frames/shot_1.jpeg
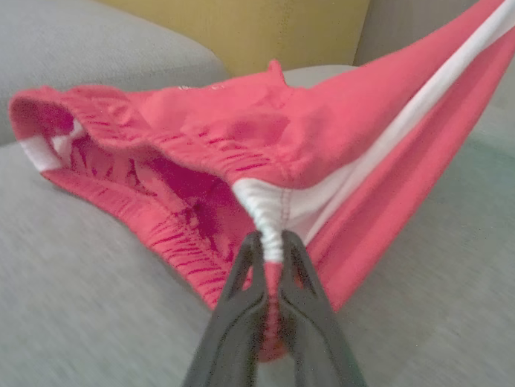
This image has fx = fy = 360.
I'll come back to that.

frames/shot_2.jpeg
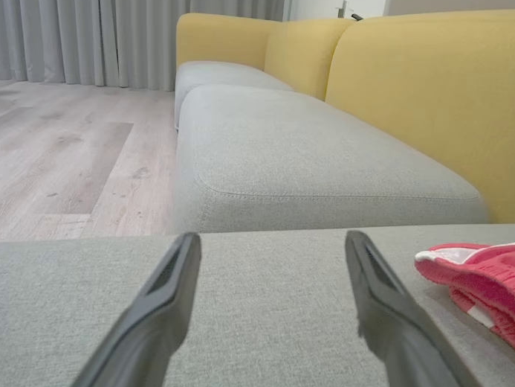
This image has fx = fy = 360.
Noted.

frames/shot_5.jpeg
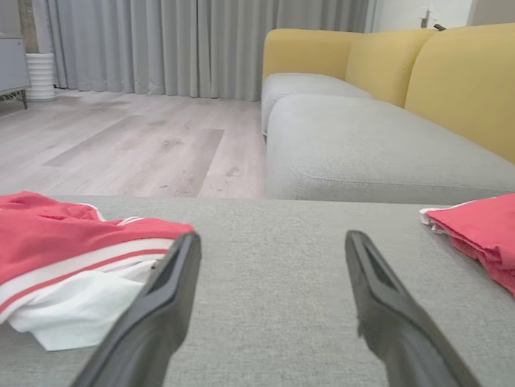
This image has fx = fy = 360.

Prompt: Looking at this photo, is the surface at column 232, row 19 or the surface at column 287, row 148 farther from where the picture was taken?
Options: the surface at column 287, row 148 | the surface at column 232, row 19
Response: the surface at column 232, row 19

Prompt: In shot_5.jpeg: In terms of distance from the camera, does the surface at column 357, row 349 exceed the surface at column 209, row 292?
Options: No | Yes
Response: No

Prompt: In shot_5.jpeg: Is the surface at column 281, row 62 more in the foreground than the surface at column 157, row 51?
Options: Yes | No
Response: Yes

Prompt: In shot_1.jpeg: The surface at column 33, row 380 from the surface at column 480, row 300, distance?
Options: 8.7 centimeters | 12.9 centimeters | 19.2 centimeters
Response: 19.2 centimeters

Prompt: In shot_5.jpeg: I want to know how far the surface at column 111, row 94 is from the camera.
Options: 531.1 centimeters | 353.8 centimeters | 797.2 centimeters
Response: 353.8 centimeters

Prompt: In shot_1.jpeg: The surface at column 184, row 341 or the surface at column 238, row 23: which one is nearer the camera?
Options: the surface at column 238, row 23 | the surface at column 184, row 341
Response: the surface at column 184, row 341

